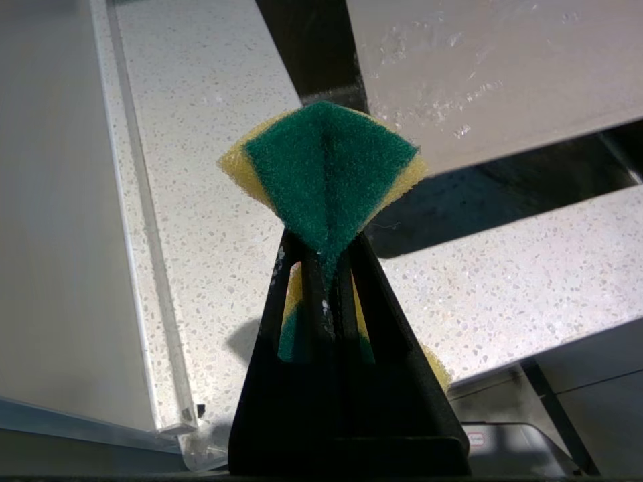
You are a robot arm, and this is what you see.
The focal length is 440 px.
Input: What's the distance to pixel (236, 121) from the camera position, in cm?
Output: About 40.7cm from the camera.
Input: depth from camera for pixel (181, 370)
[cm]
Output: Somewhere near 28.4cm.
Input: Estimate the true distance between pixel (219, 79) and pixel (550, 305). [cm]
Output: Roughly 35.8cm.
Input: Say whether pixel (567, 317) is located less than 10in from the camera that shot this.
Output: no
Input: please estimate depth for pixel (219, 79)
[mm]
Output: It's about 435mm away.
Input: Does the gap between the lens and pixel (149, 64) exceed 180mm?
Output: yes
